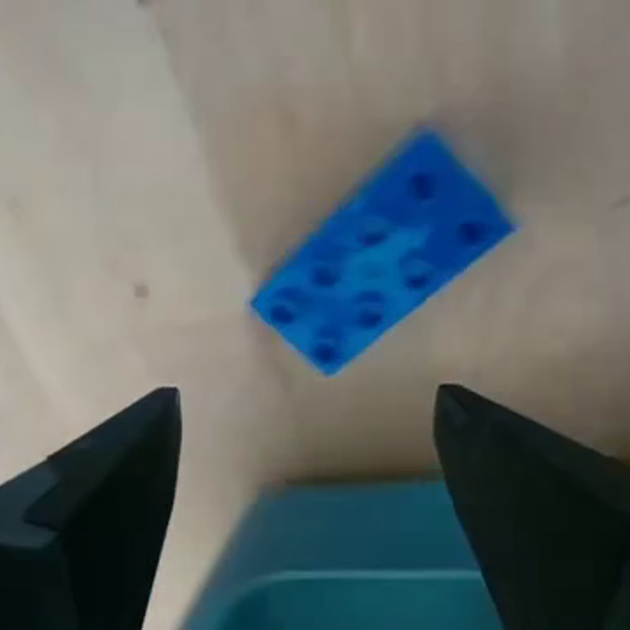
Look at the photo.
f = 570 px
the blue block at (419, 221) actual length (m) ... 0.062
gripper opening for the blue block at (419, 221) (m) ... 0.030
the blue block at (419, 221) range from camera (m) ... 0.133
